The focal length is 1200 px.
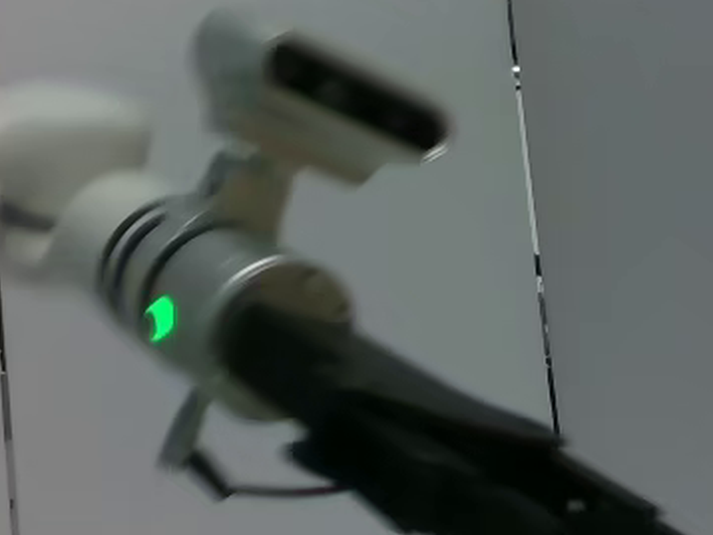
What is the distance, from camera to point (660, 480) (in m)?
0.85

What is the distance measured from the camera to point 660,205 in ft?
2.70

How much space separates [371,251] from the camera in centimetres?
91.6

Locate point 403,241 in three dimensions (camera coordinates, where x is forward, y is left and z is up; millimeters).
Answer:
(926, -36, 20)

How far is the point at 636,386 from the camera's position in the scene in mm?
868

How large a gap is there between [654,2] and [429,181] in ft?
0.74

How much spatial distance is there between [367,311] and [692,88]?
293 mm

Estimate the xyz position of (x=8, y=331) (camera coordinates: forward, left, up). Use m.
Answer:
(0.828, 0.230, -0.042)

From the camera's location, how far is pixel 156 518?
85.3cm

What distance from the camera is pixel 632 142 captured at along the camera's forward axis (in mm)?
845

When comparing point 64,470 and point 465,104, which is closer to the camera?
point 64,470

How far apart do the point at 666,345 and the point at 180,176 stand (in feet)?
1.19

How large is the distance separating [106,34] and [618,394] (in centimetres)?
45.1

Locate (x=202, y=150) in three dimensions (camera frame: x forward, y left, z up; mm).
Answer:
(873, 111, 85)

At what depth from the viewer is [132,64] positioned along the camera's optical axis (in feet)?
2.82

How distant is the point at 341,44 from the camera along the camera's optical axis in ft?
3.00

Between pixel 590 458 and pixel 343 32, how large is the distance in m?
0.38

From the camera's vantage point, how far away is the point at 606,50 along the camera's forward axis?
0.86 metres

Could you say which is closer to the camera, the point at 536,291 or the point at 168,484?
the point at 168,484

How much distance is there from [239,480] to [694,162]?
15.25 inches

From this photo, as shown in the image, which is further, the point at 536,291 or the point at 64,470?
the point at 536,291
